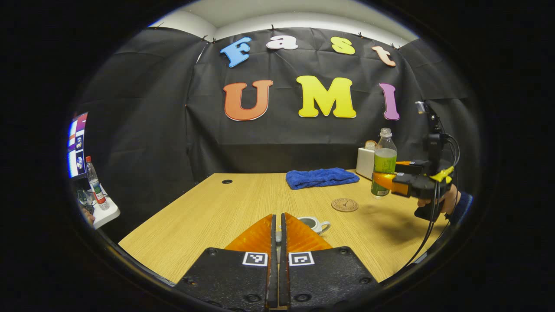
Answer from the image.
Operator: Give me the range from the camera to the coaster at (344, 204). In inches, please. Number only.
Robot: 15.1
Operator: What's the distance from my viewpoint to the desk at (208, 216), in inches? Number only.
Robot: 13.0
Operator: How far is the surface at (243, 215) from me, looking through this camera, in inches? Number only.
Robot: 14.0
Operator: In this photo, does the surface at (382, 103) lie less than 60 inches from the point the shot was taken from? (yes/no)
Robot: Yes.
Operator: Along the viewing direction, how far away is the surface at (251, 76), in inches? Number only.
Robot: 28.5
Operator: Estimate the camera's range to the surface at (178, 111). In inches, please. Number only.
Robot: 25.7
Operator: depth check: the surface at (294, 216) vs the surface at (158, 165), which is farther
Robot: surface at (158, 165)
